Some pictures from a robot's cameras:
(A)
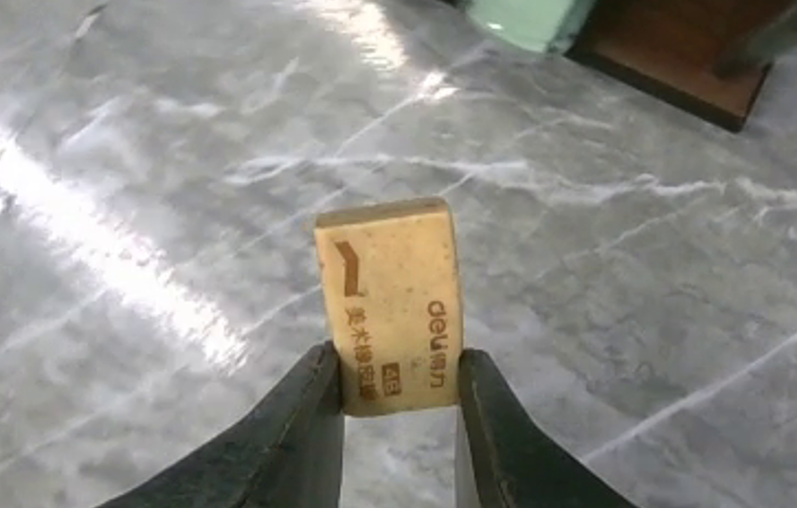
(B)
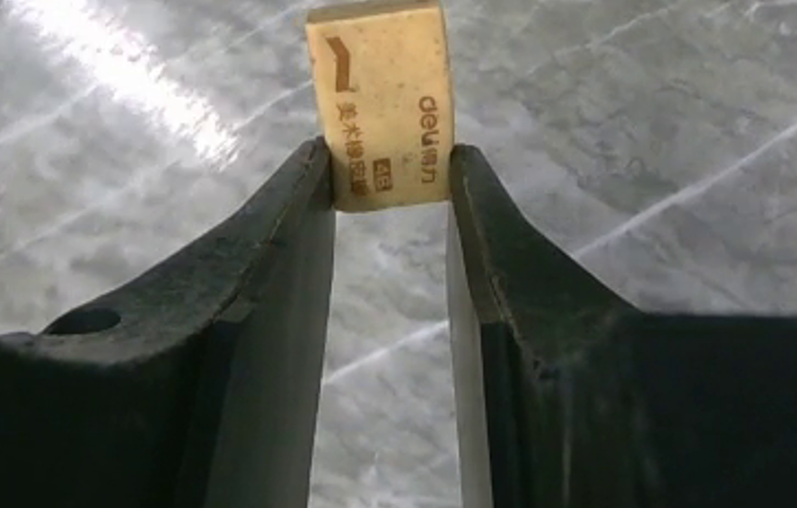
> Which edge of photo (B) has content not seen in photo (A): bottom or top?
Bottom
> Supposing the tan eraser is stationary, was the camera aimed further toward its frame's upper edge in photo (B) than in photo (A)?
No
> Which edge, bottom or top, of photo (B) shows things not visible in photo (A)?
Bottom
